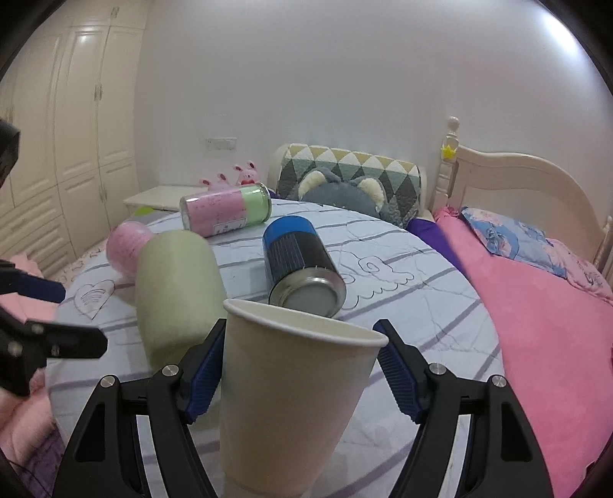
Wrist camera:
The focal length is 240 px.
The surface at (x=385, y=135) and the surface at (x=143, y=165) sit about 180 centimeters from each other.
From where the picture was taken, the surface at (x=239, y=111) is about 114 centimeters away.
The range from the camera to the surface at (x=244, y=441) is 7 centimeters.
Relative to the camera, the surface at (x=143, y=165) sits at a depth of 151 centimeters.
